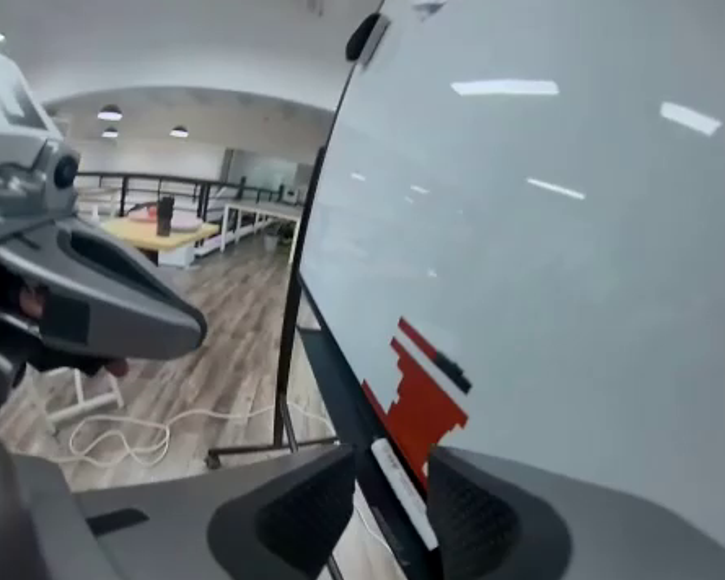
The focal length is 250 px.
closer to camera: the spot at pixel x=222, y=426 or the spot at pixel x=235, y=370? The spot at pixel x=222, y=426
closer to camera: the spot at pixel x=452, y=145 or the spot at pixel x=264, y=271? The spot at pixel x=452, y=145
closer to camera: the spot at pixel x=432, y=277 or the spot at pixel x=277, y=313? The spot at pixel x=432, y=277
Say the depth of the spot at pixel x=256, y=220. 4.43 m
